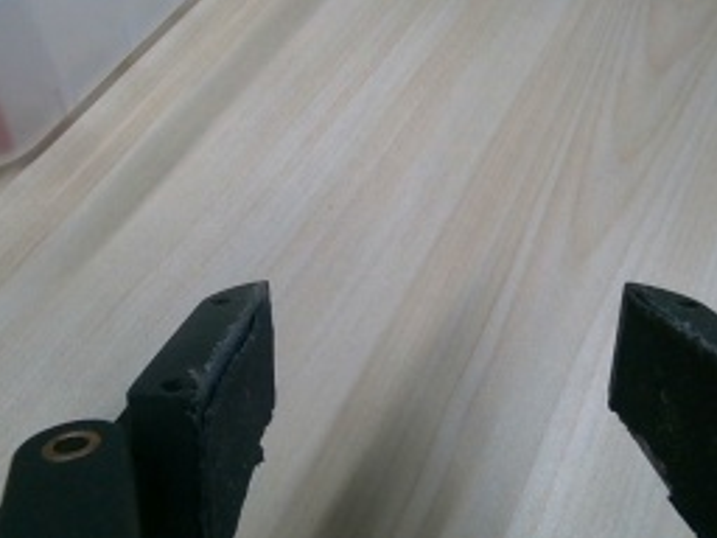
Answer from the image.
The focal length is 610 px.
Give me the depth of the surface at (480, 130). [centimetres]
Around 18.2 centimetres.

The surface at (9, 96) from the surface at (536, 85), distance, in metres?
About 0.145 metres apart.

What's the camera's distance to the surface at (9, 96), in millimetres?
Somewhere near 135 millimetres.

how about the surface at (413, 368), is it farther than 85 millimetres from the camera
yes

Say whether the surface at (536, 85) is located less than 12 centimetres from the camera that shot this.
no

